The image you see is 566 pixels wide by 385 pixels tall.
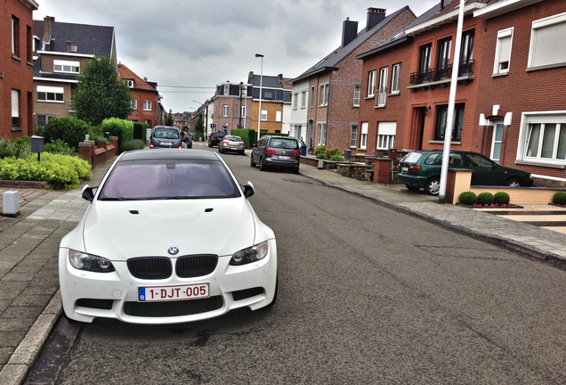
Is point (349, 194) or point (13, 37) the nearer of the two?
point (349, 194)

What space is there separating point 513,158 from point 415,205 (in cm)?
625

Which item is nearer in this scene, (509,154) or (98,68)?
(509,154)

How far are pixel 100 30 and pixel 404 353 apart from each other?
5605cm

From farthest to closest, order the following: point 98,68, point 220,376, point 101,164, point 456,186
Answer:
point 98,68, point 101,164, point 456,186, point 220,376

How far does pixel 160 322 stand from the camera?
3.62 meters

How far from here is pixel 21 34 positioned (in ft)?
71.4

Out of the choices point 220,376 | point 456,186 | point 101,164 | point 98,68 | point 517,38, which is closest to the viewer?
point 220,376

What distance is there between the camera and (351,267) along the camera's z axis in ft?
19.7

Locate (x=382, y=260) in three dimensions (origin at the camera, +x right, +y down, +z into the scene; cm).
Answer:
(141, 97, 647)

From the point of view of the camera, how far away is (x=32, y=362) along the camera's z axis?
10.9 ft

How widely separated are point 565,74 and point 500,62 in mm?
3343

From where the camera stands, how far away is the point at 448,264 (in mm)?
6535

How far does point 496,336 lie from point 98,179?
12.9 metres

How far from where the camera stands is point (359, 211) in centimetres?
1118

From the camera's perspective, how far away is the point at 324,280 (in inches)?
213

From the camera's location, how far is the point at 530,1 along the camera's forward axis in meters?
15.5

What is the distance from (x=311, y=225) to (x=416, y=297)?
3.94 m

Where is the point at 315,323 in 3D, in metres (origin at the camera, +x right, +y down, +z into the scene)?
(0.30, 1.19, 4.17)

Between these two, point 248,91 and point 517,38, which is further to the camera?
point 248,91

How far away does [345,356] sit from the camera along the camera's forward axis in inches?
140

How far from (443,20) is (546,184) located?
31.4ft

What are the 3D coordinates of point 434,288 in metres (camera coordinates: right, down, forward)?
(1.78, 1.12, 5.34)
